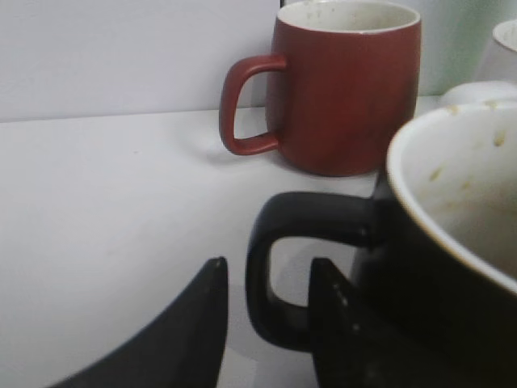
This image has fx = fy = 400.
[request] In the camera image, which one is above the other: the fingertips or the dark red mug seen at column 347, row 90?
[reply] the dark red mug seen at column 347, row 90
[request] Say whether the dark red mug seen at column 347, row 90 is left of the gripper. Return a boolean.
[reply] false
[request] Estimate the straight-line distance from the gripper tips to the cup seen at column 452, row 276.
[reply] 2.4 inches
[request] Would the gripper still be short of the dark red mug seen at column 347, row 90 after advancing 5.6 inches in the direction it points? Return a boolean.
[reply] false
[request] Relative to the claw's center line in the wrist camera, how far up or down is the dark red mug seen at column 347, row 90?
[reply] up by 1.8 inches
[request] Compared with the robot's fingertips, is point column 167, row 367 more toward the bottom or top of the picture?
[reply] bottom
